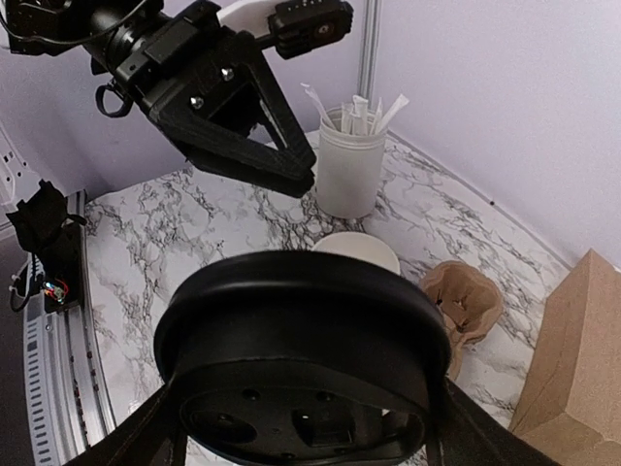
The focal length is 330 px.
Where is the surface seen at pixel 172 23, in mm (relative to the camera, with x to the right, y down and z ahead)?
(-66, -104, 139)

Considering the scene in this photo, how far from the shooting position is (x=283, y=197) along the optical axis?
1.944 feet

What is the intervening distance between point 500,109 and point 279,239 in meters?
0.48

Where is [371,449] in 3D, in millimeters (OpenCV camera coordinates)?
(20, 63, 81)

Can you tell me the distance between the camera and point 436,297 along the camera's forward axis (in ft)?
1.31

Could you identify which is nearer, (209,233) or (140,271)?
(140,271)

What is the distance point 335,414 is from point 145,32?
0.21m

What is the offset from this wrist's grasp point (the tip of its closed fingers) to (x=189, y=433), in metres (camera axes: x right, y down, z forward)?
(-0.035, 0.008, -0.011)

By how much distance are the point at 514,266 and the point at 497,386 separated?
8.80 inches

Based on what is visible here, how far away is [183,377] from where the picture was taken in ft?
0.22

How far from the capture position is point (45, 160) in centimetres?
54.1

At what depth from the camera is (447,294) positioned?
412mm

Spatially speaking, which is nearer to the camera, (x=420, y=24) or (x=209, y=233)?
(x=209, y=233)

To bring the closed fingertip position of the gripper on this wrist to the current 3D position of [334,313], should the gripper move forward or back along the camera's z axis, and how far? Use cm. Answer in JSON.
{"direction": "back", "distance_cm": 2.7}

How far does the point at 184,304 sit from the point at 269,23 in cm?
18.3

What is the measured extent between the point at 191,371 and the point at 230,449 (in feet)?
0.14

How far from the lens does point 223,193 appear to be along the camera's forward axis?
603mm

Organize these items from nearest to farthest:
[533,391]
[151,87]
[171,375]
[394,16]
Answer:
[171,375] → [151,87] → [533,391] → [394,16]

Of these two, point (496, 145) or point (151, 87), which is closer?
point (151, 87)

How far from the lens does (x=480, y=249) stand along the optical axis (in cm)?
50.3

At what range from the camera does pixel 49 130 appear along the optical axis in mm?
515

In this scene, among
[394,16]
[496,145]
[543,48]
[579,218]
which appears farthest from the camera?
[394,16]

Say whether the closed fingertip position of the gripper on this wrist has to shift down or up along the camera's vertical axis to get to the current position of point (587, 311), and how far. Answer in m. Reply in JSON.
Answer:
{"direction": "down", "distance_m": 0.037}

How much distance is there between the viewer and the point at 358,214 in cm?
55.0

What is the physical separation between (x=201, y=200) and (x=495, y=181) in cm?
57.7

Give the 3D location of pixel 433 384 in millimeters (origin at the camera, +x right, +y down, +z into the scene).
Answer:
(38, 45, 86)

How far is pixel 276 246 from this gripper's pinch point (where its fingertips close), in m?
0.41
